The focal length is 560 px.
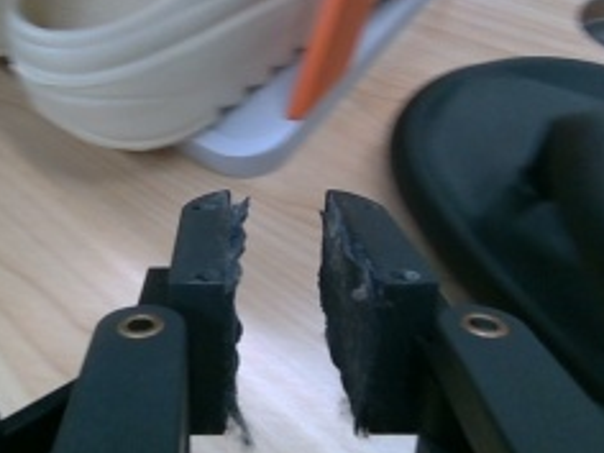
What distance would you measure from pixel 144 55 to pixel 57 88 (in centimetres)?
3.4

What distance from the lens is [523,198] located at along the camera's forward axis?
0.19 meters

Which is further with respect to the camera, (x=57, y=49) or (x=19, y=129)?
(x=19, y=129)

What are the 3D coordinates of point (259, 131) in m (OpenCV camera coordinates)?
(-0.017, -0.038, 0.222)

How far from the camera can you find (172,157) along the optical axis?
0.23 metres

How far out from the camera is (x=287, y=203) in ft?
0.71

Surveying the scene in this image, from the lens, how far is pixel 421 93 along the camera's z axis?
0.710 feet

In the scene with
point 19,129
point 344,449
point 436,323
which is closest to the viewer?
point 436,323

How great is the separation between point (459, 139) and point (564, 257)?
5.4 cm

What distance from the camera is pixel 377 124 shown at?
238 millimetres

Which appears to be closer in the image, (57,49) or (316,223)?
(57,49)

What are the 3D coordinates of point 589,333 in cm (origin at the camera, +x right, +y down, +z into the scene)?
(7.6, 2.8, 15.8)

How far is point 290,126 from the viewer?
0.22m

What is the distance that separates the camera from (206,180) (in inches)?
8.86

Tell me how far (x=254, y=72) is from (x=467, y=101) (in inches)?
3.23

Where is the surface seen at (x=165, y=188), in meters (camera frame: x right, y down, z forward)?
(-0.056, -0.016, 0.223)

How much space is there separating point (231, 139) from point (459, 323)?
0.16m

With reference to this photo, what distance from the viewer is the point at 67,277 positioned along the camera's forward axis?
0.659ft

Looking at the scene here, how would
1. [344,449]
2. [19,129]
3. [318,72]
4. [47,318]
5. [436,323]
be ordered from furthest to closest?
[19,129]
[318,72]
[47,318]
[344,449]
[436,323]

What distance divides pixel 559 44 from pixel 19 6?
0.23 metres

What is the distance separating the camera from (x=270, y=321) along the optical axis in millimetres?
189

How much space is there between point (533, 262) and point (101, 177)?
16.6 cm

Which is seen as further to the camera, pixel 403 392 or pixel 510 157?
pixel 510 157
